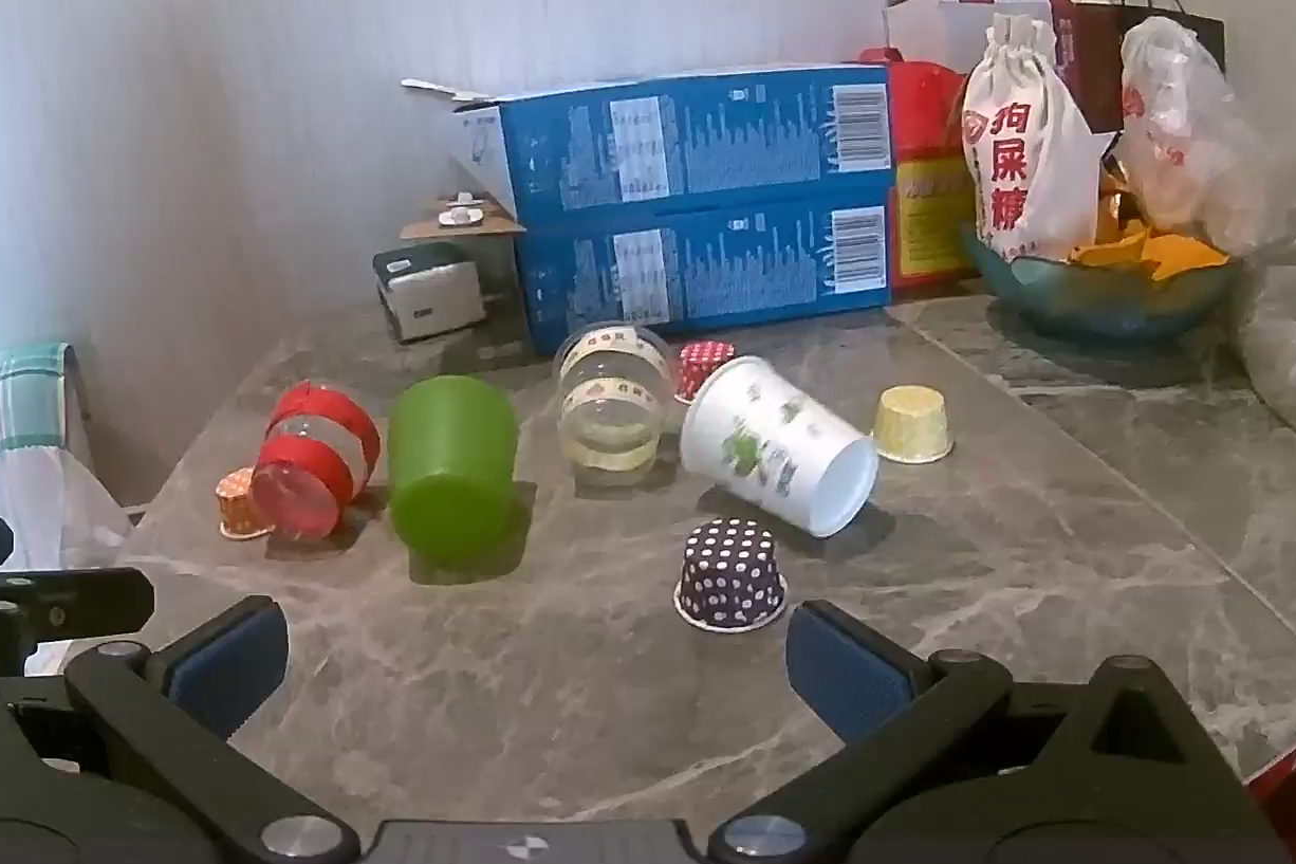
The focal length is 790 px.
Question: Wider than 120 mm? I mean the paper cup located at column 756, row 435.
Answer: No

Question: The green plastic cup located at column 450, row 425 — real length, in mm? Roughly is fine. Leave out the unit.
Answer: 96

Question: how long is the thing, the paper cup located at column 756, row 435
(Unit: mm) Roughly is fine. Leave out the unit.
Answer: 94

Question: How much is the width of the green plastic cup located at column 450, row 425, in mm? Roughly is fine. Leave out the unit.
Answer: 59

